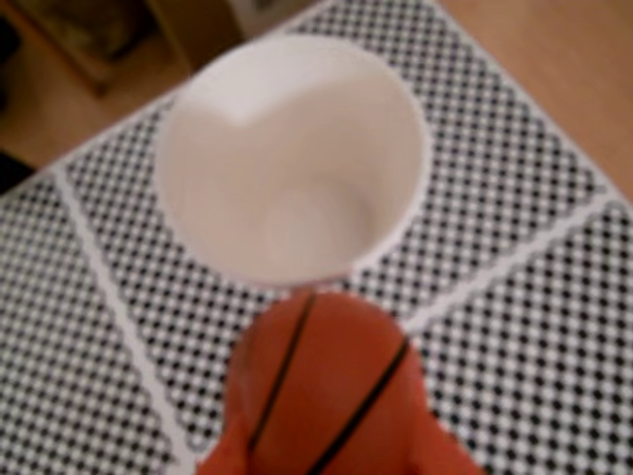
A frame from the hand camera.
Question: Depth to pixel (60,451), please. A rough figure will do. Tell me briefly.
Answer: 8 inches from the camera.

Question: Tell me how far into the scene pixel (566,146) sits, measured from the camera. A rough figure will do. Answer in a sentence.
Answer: It's 8 inches away.

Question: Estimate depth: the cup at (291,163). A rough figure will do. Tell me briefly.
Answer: Approximately 6 inches.

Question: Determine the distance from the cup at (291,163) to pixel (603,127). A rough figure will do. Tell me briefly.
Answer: 8 inches or so.

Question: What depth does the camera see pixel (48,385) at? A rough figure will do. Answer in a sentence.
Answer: I'd say 8 inches.

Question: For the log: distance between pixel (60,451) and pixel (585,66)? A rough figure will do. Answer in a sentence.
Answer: That's roughly 16 inches.

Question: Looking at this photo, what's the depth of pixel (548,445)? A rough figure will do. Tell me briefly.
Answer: Close to 6 inches.

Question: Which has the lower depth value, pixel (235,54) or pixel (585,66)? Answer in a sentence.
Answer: Pixel (235,54) is the nearer one.

